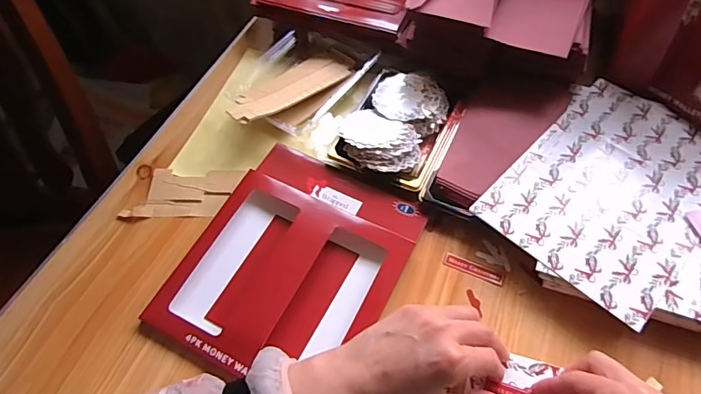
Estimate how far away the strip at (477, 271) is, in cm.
46.3
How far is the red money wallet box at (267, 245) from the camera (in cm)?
45.9
